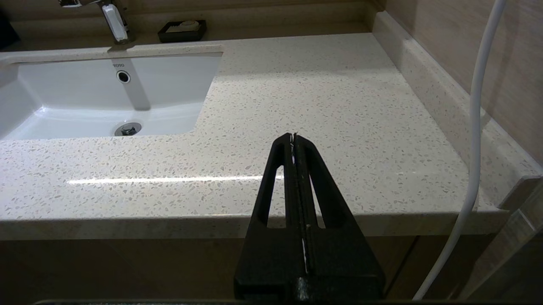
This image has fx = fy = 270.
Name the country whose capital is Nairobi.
Kenya

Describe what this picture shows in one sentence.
A black gripper points toward a pale speckled countertop with a white sink at the left, a small dark dish behind it and a white cord or hose hanging at the right.

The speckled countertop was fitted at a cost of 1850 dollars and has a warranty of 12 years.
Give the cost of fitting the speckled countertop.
Fitting the countertop cost 1850 dollars.

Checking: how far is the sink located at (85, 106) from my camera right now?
65 cm

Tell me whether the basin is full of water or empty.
Empty

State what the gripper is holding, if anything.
Nothing

